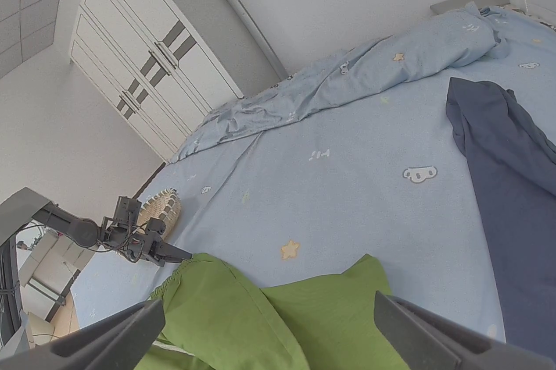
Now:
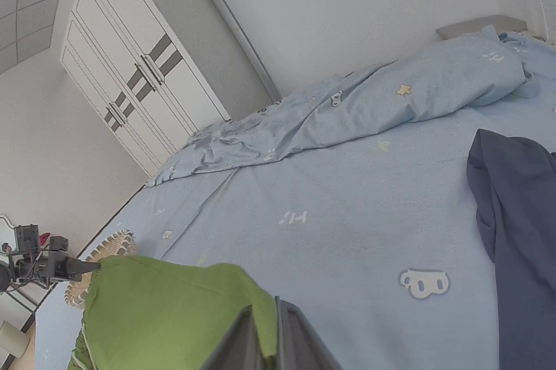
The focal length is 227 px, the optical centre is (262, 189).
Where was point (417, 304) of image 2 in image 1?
[416, 185]
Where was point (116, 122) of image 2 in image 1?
[130, 109]
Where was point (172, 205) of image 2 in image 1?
[204, 169]
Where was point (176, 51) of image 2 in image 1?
[189, 37]
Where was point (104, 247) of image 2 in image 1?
[145, 210]
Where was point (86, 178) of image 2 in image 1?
[100, 167]
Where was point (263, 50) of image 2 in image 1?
[270, 31]
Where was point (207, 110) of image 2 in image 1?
[221, 90]
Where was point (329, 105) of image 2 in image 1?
[339, 73]
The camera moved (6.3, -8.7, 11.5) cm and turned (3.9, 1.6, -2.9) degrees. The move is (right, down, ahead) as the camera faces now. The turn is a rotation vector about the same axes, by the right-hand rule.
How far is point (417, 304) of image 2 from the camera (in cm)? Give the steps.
In image 1: (416, 185)
Lens distortion: too large to triangulate
Depth by eye ~ 18.2 cm
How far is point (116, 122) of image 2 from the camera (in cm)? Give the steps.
In image 1: (130, 109)
Lens distortion: too large to triangulate
Depth by eye ~ 195.7 cm
